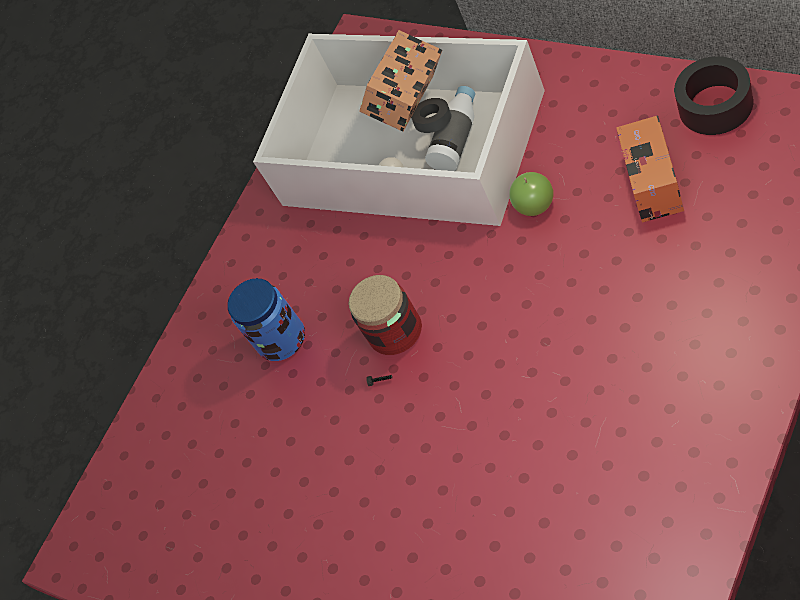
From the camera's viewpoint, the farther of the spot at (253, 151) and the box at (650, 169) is the spot at (253, 151).
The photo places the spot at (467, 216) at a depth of 2.01 m.
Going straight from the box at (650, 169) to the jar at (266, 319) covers 0.59 m.
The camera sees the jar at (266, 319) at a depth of 1.91 m.
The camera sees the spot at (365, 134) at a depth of 2.18 m.
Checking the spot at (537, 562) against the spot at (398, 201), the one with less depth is the spot at (537, 562).
